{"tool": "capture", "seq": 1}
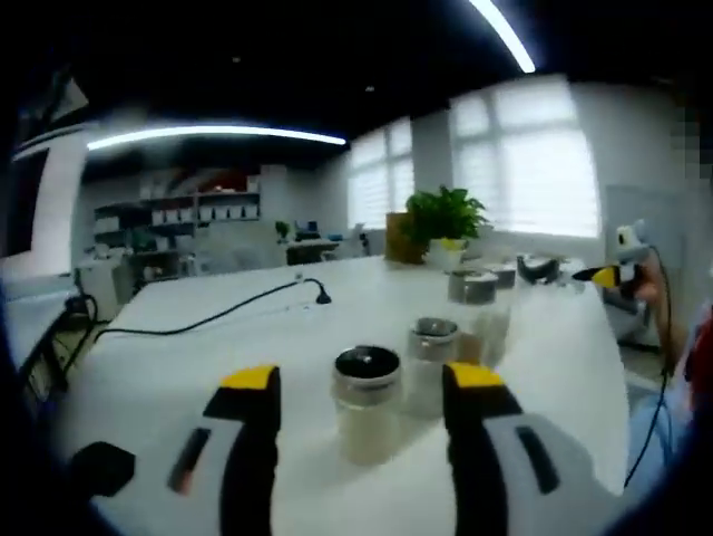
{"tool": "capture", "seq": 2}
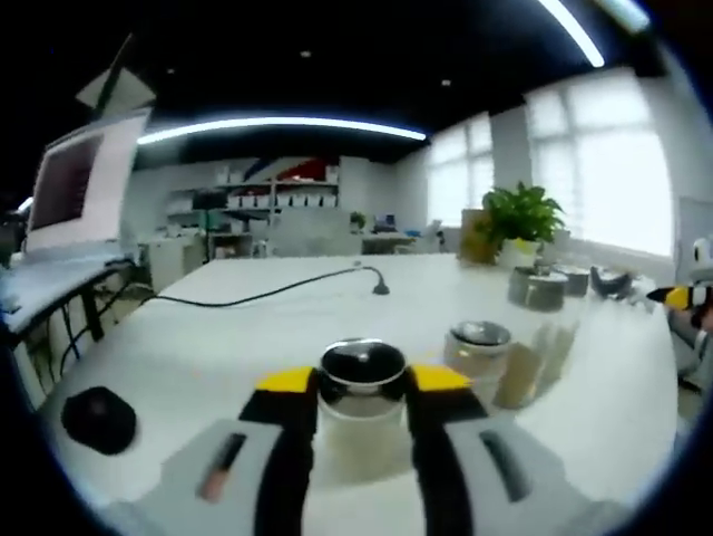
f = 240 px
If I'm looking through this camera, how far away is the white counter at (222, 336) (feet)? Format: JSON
{"result_ft": 0.9}

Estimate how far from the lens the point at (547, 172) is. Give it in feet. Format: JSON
{"result_ft": 5.9}

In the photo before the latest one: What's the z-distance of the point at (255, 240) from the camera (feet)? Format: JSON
{"result_ft": 4.3}

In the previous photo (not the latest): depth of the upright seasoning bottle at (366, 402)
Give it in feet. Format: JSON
{"result_ft": 0.4}

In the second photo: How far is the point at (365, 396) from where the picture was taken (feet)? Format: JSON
{"result_ft": 0.3}

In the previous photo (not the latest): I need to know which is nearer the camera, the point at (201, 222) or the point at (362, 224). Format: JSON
{"result": "point at (362, 224)"}

